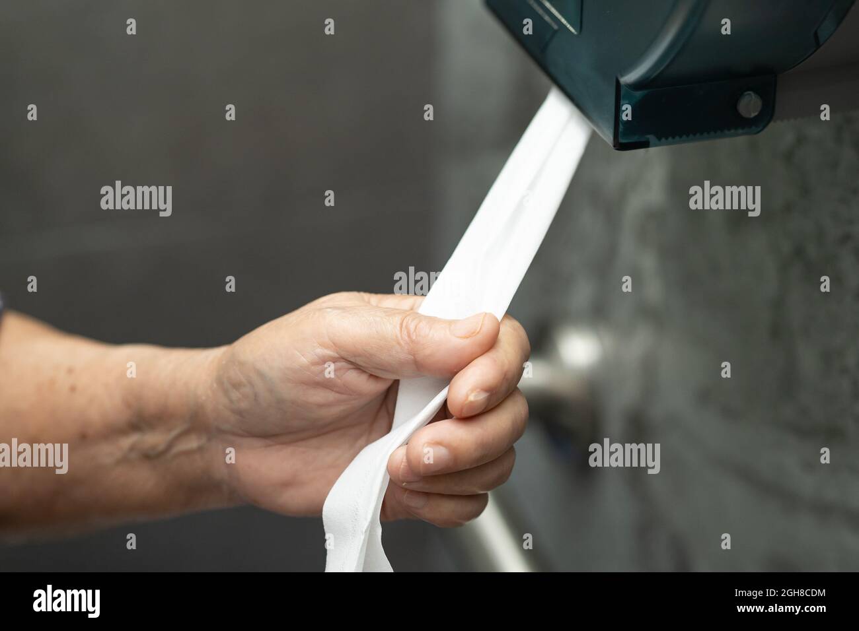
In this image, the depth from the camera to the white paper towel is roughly 55.4 centimeters.
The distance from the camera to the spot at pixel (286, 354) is 60.2 centimeters.
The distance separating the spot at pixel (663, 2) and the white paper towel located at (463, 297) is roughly 16.5 centimeters.
